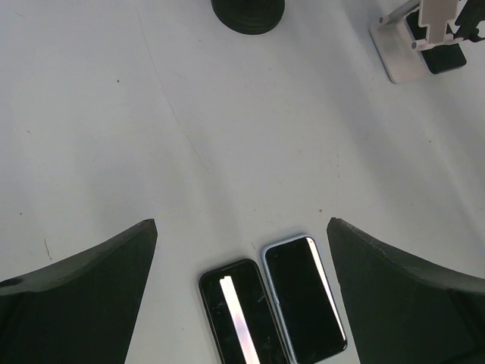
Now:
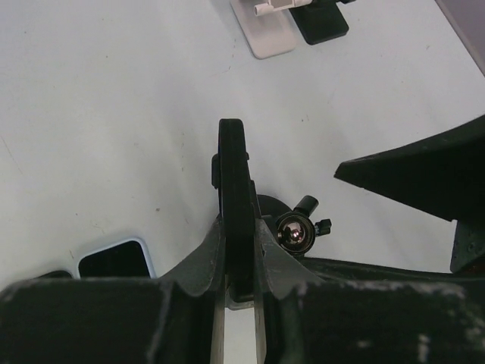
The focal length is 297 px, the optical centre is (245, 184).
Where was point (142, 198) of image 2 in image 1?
[308, 199]
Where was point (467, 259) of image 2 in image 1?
moved
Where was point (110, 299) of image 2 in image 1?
on the gripper
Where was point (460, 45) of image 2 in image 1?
out of view
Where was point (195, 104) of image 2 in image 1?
[345, 119]
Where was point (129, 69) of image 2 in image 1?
[289, 82]
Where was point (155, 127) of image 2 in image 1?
[314, 137]
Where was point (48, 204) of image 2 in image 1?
[231, 199]
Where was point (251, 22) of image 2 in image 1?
[388, 50]
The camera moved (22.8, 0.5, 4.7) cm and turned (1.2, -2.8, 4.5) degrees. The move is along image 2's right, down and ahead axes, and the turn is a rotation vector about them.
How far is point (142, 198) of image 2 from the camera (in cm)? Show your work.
Same point in image 1: (308, 199)
Lens distortion: small
Corrected for the turn = (308, 199) rotated by (-1.2, 2.8, -4.5) degrees = (325, 200)
Parallax in x = 325 − 142 = 183 px
Pixels from centre = 325 − 245 = 80 px
Depth = (focal length × move right − pixels from centre × move ahead) ÷ parallax = (297 × 22.8 − 80 × 4.7) ÷ 183 = (6771.6 − 376) ÷ 183 = 6395.6 ÷ 183 = 34.9 cm
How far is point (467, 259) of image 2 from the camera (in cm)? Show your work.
Same point in image 1: it moved, so can't triangulate
Estimated depth ≈ 15.4 cm
